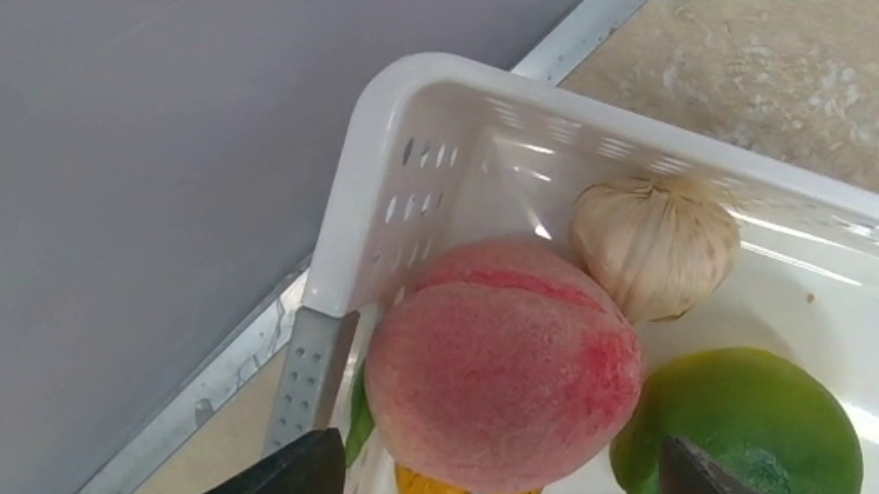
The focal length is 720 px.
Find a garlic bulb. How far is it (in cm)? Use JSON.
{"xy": [656, 234], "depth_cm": 19.7}
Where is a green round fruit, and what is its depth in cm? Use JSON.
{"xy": [729, 399], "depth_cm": 20.2}
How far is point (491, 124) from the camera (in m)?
0.22
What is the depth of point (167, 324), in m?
0.23
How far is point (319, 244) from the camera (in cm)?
16.7
